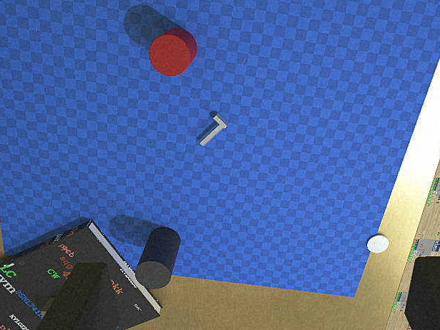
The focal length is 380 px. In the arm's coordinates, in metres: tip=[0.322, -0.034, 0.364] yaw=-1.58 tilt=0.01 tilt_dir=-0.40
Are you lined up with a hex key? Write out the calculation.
Hex key: at (215, 129)
Where the gripper would land: (255, 70)
Error right in the image ≈ -0.042 m
Error up in the image ≈ -0.057 m
Image right, in the arm's axes = (cos(yaw), sin(yaw)) = (cos(-1.58), sin(-1.58)) = (-0.009, -1.000)
Image up, in the arm's axes = (-sin(yaw), cos(yaw)) = (1.000, -0.009)
Move = error right · image right + error up · image up = -0.042 · (-0.009, -1.000) + (-0.057) · (1.000, -0.009) = (-0.057, 0.043) m
New position = tip + move = (0.322, -0.034) + (-0.057, 0.043) = (0.265, 0.009) m
Distance to move = √((-0.057)² + 0.043²) = 0.071 m
Lined up (within 0.02 m)? 0.071 ≥ 0.02, so no
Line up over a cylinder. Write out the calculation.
Cylinder: at (172, 52)
Where the gripper would land: (255, 70)
Error right in the image ≈ -0.068 m
Error up in the image ≈ 0.025 m
Image right, in the arm's axes = (cos(yaw), sin(yaw)) = (cos(-1.58), sin(-1.58)) = (-0.009, -1.000)
Image up, in the arm's axes = (-sin(yaw), cos(yaw)) = (1.000, -0.009)
Move = error right · image right + error up · image up = -0.068 · (-0.009, -1.000) + 0.025 · (1.000, -0.009) = (0.026, 0.068) m
New position = tip + move = (0.322, -0.034) + (0.026, 0.068) = (0.348, 0.034) m
Distance to move = √(0.026² + 0.068²) = 0.073 m
Lined up already (within 0.02 m)? 0.073 ≥ 0.02, so no
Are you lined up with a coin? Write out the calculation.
Coin: at (378, 243)
Where the gripper would land: (255, 70)
Error right in the image ≈ 0.139 m
Error up in the image ≈ -0.207 m
Image right, in the arm's axes = (cos(yaw), sin(yaw)) = (cos(-1.58), sin(-1.58)) = (-0.009, -1.000)
Image up, in the arm's axes = (-sin(yaw), cos(yaw)) = (1.000, -0.009)
Move = error right · image right + error up · image up = 0.139 · (-0.009, -1.000) + (-0.207) · (1.000, -0.009) = (-0.208, -0.137) m
New position = tip + move = (0.322, -0.034) + (-0.208, -0.137) = (0.114, -0.171) m
Distance to move = √((-0.208)² + (-0.137)²) = 0.249 m
Lined up (within 0.02 m)? 0.249 ≥ 0.02, so no
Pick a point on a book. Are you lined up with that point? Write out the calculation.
Book: at (41, 278)
Where the gripper would land: (255, 70)
Error right in the image ≈ -0.260 m
Error up in the image ≈ -0.236 m
Image right, in the arm's axes = (cos(yaw), sin(yaw)) = (cos(-1.58), sin(-1.58)) = (-0.009, -1.000)
Image up, in the arm's axes = (-sin(yaw), cos(yaw)) = (1.000, -0.009)
Move = error right · image right + error up · image up = -0.260 · (-0.009, -1.000) + (-0.236) · (1.000, -0.009) = (-0.234, 0.262) m
New position = tip + move = (0.322, -0.034) + (-0.234, 0.262) = (0.088, 0.228) m
Distance to move = √((-0.234)² + 0.262²) = 0.351 m
Lined up (within 0.02 m)? 0.351 ≥ 0.02, so no
